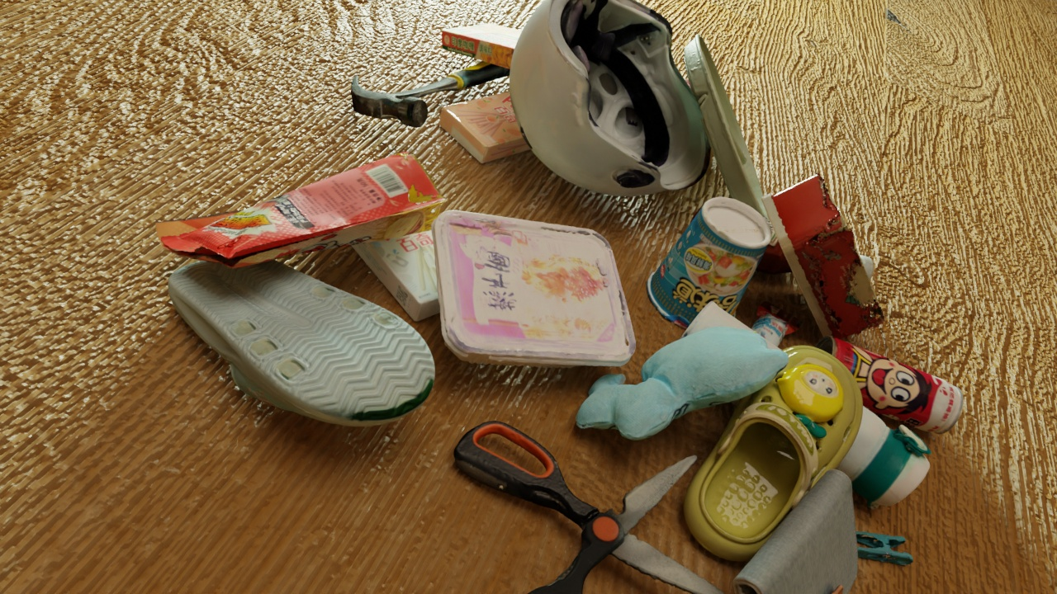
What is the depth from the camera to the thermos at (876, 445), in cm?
66.4
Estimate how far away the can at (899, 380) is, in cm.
72.6
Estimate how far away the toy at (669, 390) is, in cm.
61.4
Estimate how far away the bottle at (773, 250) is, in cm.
83.6
